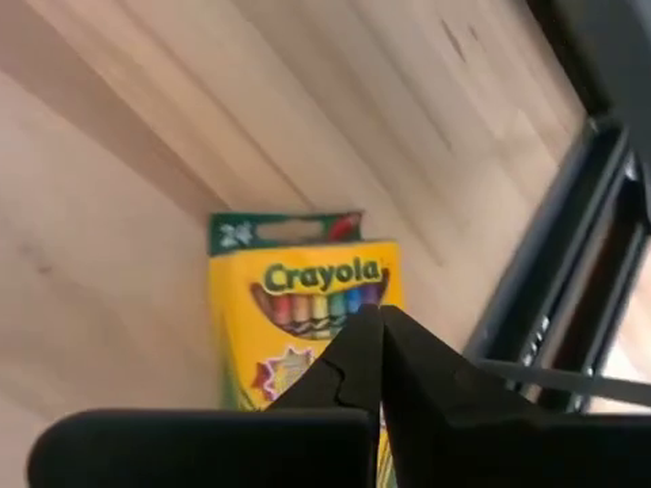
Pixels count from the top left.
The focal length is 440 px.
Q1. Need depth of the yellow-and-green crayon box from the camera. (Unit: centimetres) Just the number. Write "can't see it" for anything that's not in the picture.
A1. 14

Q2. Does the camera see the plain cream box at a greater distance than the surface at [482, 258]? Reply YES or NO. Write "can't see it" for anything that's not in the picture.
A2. can't see it

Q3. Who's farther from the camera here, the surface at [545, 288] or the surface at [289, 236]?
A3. surface at [545, 288]

